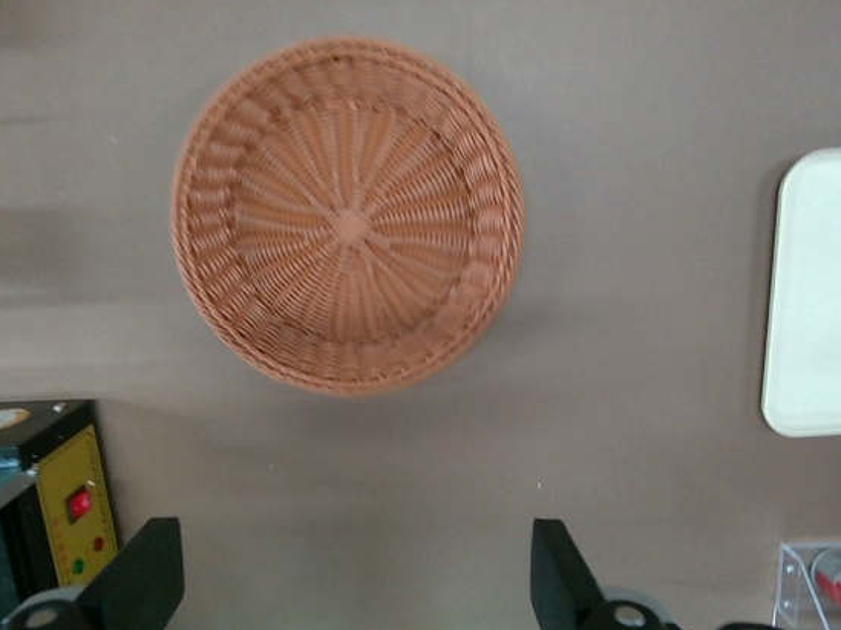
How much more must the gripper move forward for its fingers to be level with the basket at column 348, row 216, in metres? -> Around 0.394 m
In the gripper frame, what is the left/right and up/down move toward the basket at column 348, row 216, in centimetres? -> 3.7 cm to the left, 9.7 cm up
